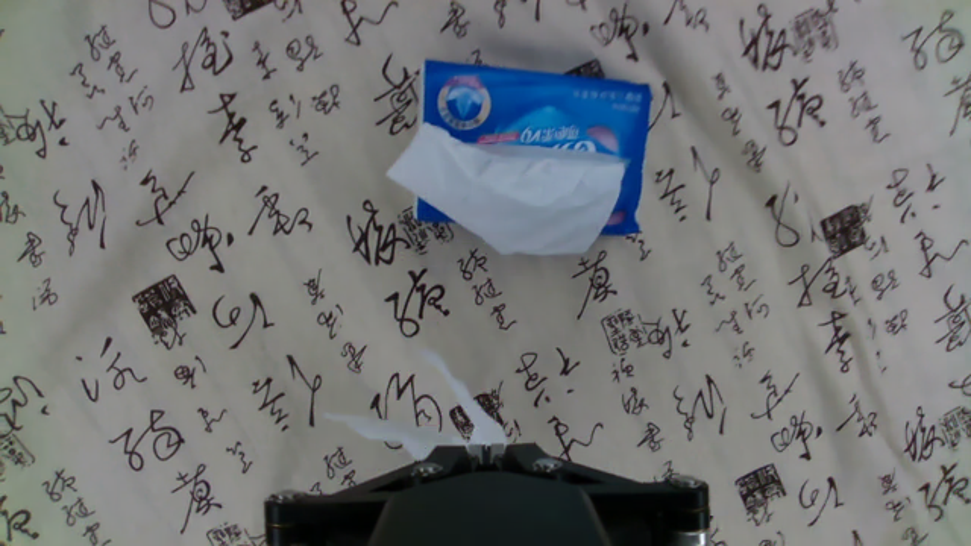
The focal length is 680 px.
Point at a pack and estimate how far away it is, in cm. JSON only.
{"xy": [507, 106], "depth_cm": 39.3}
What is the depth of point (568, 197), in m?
0.387
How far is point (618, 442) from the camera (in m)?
0.473
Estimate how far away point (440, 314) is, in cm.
45.3
